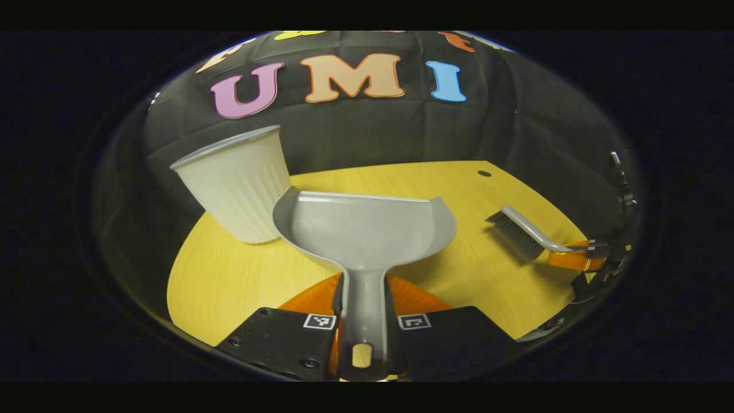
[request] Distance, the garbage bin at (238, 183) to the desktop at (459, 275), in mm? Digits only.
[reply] 381
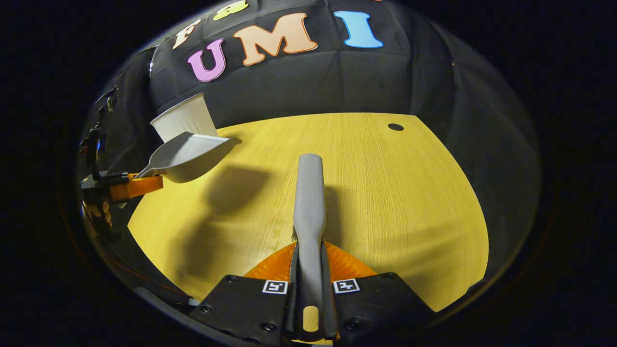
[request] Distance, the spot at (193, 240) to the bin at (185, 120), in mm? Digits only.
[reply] 347
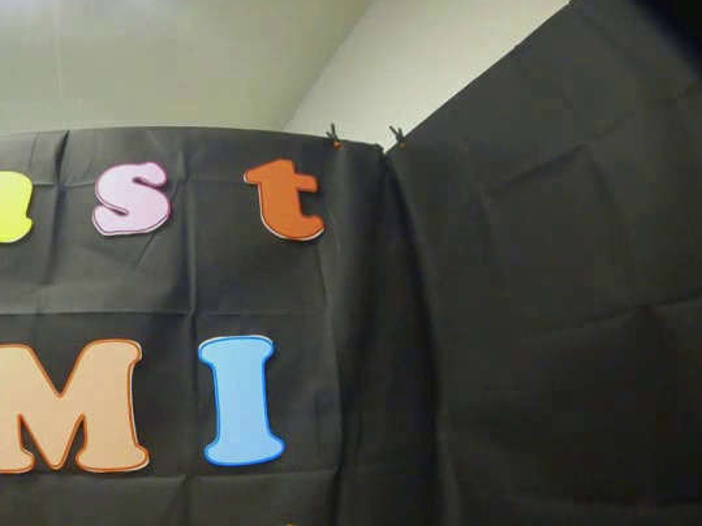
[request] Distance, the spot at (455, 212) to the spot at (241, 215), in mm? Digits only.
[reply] 567
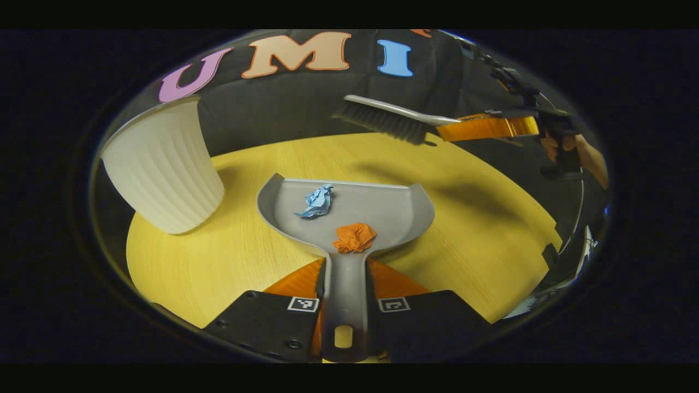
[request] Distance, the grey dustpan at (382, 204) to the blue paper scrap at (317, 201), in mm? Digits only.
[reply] 86
